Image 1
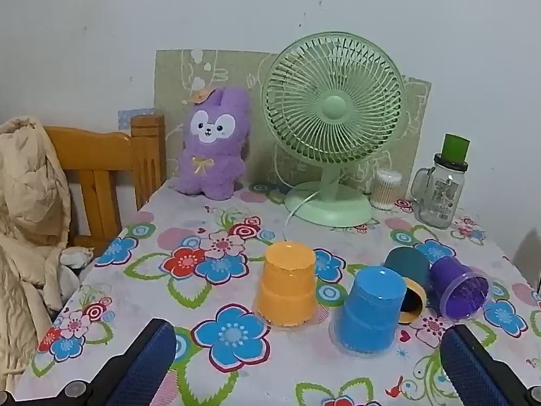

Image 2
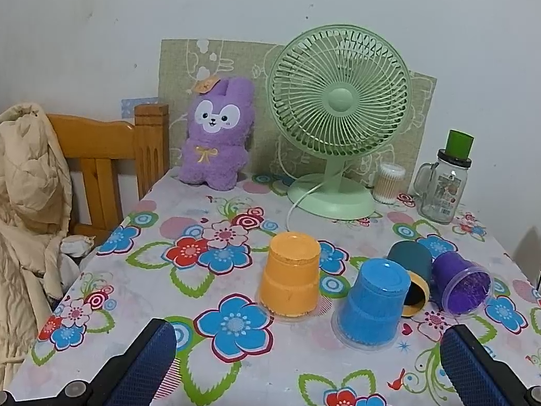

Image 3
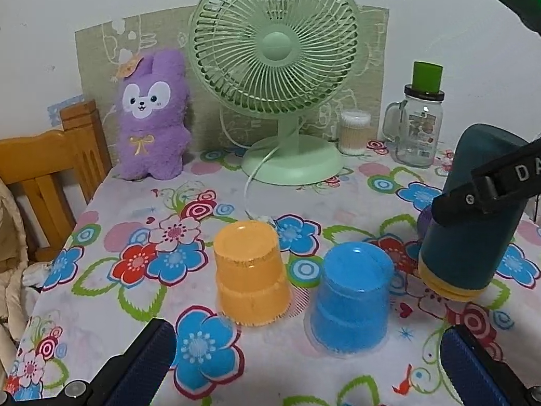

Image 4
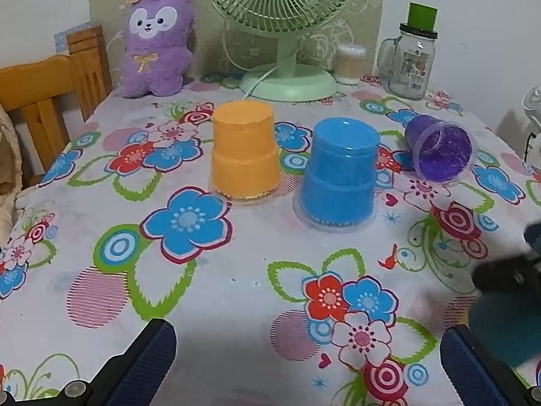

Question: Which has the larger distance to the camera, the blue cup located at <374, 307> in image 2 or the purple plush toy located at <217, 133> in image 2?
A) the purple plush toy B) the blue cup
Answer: A

